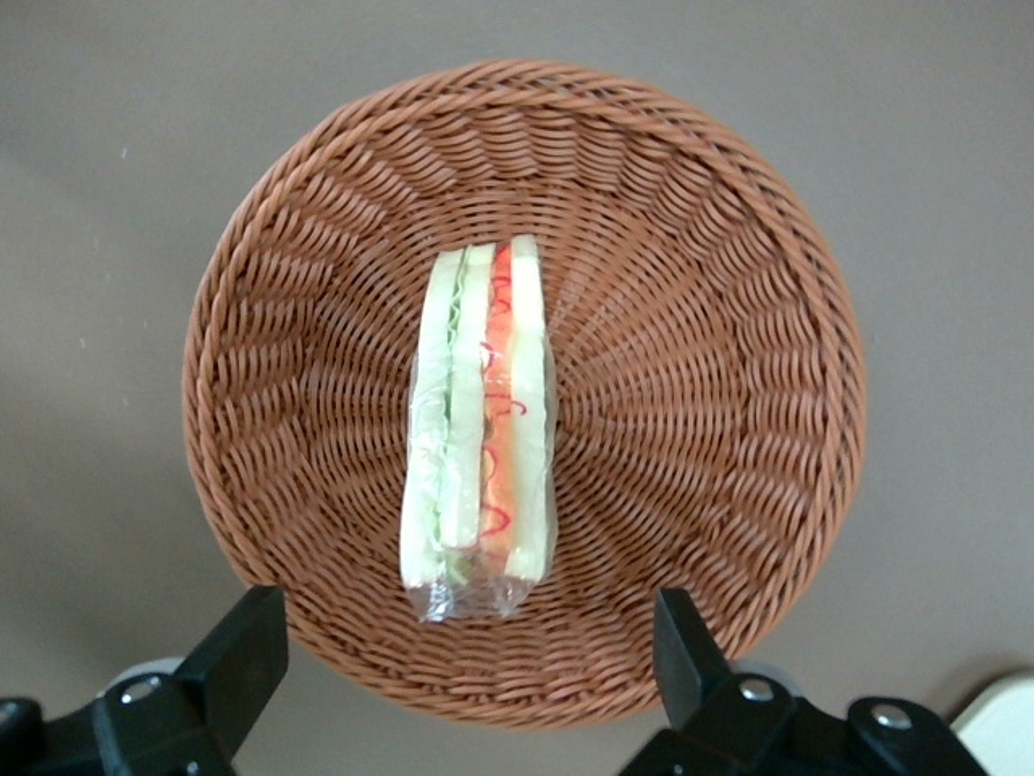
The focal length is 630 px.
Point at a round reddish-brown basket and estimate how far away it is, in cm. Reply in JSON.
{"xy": [705, 335], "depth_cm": 29.7}
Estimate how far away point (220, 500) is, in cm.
27.9
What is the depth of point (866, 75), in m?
0.283
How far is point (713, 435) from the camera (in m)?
0.305
